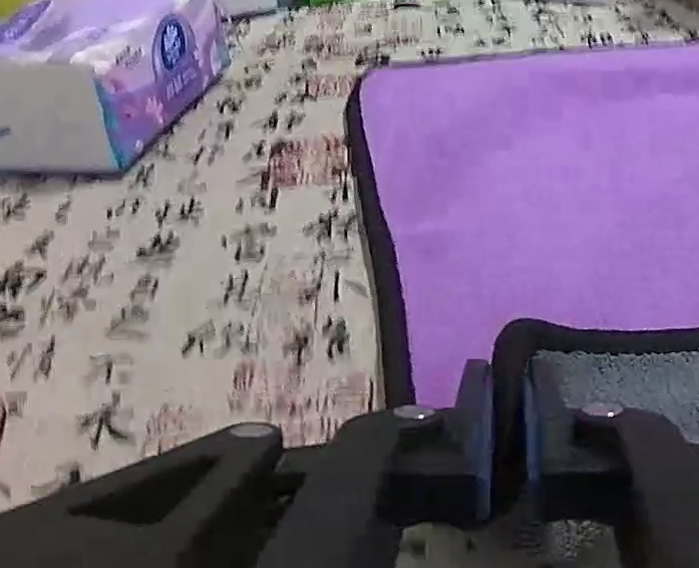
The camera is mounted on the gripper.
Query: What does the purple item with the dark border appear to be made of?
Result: Soft woven fabric
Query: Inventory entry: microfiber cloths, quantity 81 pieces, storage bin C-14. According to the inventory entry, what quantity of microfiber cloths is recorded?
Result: 81 pieces
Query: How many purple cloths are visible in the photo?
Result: There is one purple cloth.
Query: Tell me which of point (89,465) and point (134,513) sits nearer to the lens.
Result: point (134,513)
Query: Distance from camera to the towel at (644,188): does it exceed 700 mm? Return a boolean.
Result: false
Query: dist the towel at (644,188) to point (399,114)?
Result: I get 124 mm.
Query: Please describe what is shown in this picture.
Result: A dark robotic gripper holds the folded edge of a purple cloth with dark trim and a grey underside, on a surface patterned with black and red characters, with a tissue package at the upper left.
